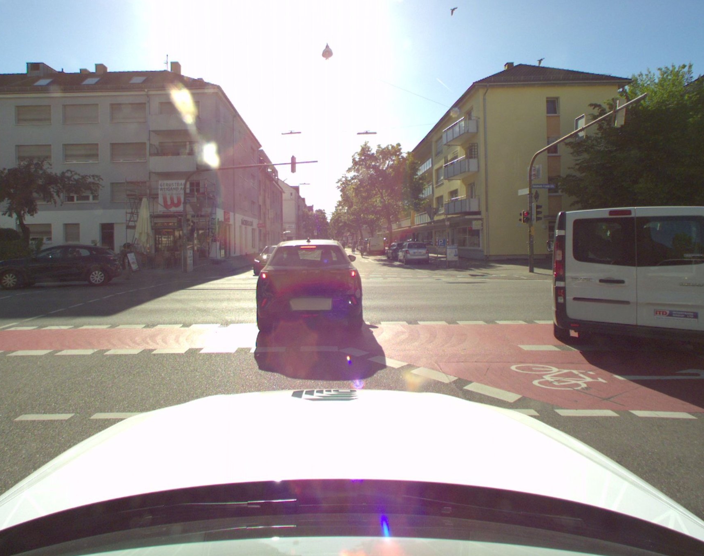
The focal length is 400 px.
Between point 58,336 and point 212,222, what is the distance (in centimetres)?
2152

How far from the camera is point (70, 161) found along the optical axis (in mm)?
25963

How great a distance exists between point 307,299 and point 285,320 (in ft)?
4.66

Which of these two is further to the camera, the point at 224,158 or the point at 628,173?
the point at 224,158

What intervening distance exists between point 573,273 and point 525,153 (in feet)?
83.2

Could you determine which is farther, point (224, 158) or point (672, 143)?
point (224, 158)

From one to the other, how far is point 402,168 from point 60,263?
26.4 meters

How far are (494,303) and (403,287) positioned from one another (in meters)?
3.43

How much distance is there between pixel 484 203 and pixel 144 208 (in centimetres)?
2219

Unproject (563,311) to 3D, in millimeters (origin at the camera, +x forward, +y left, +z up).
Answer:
(5719, -2834, -415)

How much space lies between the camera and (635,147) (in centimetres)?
2213

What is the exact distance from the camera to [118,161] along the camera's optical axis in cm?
2619

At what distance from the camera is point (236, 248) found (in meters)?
32.6

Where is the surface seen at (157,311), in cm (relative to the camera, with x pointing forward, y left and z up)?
(849, 430, -72)

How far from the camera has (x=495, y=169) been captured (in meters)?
27.8

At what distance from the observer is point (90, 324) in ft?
24.2

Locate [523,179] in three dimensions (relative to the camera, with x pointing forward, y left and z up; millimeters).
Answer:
(27961, -11666, 6762)

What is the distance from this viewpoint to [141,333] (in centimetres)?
641

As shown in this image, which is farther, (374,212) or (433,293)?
(374,212)

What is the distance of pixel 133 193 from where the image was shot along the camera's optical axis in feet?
87.1

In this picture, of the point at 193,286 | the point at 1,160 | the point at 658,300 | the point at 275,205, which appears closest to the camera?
the point at 658,300

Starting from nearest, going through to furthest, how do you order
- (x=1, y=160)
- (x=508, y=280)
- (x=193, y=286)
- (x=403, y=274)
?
(x=193, y=286) < (x=508, y=280) < (x=403, y=274) < (x=1, y=160)

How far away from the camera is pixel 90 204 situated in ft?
86.0
